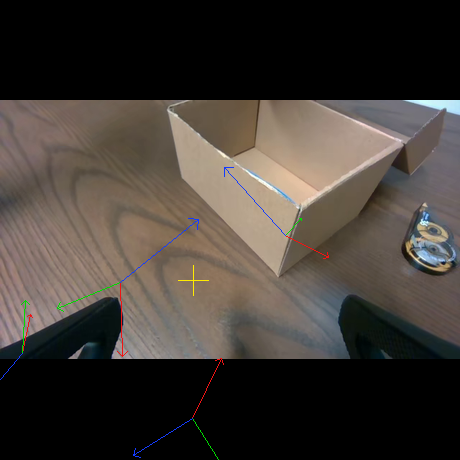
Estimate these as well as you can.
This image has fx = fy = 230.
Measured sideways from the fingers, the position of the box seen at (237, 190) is 0.8 centimetres right.
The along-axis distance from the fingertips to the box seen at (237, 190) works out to 13.6 centimetres.
